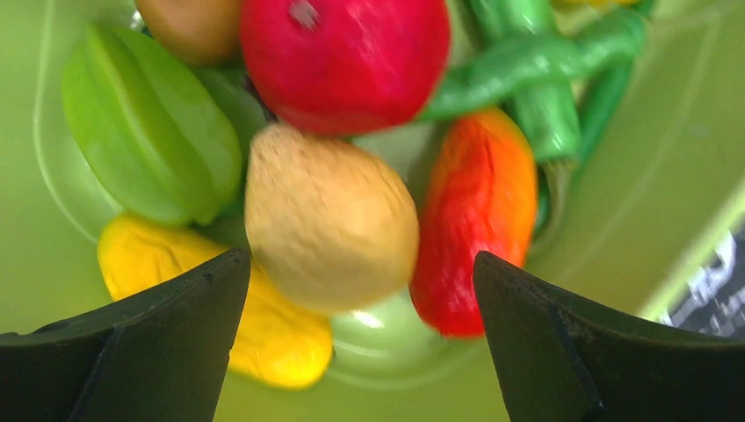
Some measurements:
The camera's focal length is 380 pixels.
What forward distance along the gripper's pointing direction separates the fingertips from the green starfruit? Give it in m. Reply in plain English. Answer: Estimated 0.035 m.
how much to nudge the hand left or right for the red-orange pepper
Give it in m. Reply in plain English. Answer: Just about 0.051 m to the right.
am I lined up on the red round fruit to within 0.05 m
Answer yes or no. Answer: No
so is the tan potato-like food left of the tool tip or what
Answer yes or no. Answer: Yes
